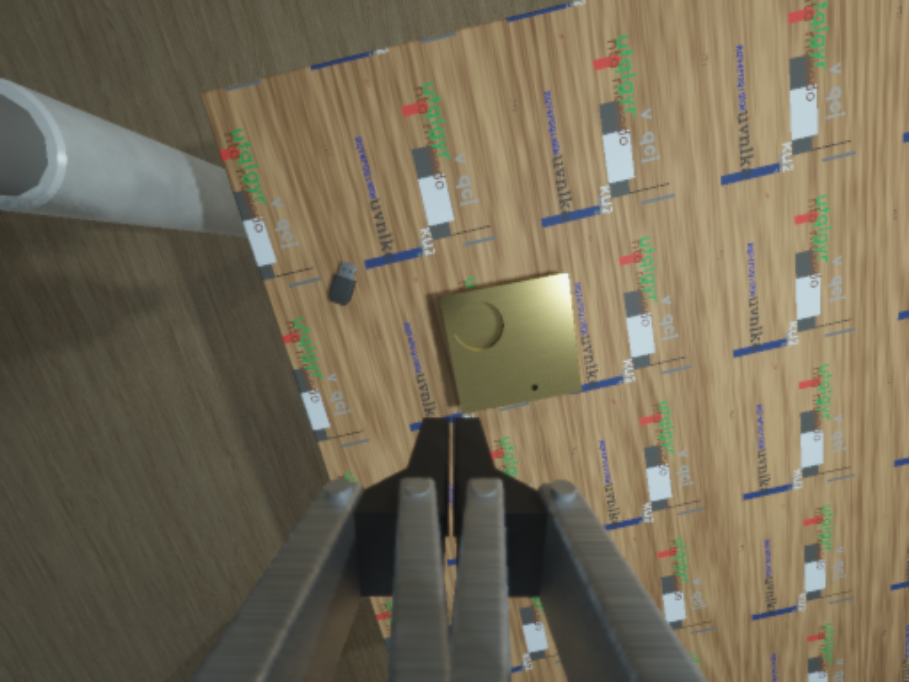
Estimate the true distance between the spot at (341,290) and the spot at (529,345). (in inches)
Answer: around 6.4 inches
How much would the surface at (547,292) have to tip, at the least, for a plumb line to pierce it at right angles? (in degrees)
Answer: around 0 degrees
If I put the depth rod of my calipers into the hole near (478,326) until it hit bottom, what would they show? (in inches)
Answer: around 0.4 inches
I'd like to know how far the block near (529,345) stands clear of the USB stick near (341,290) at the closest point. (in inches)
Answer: around 2.7 inches
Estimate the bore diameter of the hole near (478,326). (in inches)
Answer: around 1.6 inches
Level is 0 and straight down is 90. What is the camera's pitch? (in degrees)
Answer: around 78 degrees
